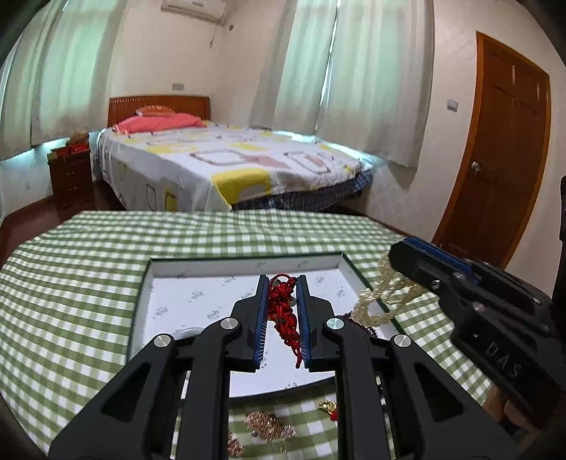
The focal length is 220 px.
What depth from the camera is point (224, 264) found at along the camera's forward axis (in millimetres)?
324

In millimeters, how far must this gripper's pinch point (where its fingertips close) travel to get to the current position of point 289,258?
226

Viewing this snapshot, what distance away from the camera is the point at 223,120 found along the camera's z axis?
2.416 meters

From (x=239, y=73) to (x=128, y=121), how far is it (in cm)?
136.9

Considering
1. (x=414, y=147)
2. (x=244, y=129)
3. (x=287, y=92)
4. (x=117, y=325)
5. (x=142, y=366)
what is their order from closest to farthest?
(x=142, y=366)
(x=117, y=325)
(x=414, y=147)
(x=287, y=92)
(x=244, y=129)

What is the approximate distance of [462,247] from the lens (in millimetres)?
1411

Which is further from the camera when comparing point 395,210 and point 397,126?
point 395,210

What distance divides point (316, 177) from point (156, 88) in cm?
228.4

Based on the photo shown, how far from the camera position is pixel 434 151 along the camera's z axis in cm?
128.2

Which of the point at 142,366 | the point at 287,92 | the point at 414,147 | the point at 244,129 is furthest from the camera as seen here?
the point at 244,129

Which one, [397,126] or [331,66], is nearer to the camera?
[397,126]

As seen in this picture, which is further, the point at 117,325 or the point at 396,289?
the point at 117,325

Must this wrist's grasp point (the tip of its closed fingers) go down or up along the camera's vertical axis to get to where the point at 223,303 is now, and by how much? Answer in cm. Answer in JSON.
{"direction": "down", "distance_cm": 6.9}

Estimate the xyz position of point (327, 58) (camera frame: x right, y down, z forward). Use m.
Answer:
(0.387, -1.482, 1.453)

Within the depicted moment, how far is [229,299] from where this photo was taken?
291mm

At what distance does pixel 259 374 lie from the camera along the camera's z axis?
20.0 cm

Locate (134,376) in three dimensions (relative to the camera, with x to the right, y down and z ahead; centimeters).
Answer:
(-4.8, 4.8, 4.5)

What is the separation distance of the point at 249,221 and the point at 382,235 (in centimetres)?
38.2

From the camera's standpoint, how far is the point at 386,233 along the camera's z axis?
615 millimetres

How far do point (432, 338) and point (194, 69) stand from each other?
315.3 cm

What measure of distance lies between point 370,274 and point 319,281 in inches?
4.59

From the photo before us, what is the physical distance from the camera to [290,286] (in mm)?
123

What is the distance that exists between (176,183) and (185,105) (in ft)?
7.359

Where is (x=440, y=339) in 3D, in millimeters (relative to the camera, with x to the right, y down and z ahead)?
(259, 183, 254)

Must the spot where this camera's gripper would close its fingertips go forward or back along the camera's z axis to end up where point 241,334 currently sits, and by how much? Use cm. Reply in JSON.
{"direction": "back", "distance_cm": 5.5}

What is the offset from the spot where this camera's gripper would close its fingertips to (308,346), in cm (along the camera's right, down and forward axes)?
(0.9, 0.8, -6.0)

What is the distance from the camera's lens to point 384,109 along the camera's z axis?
4.367 feet
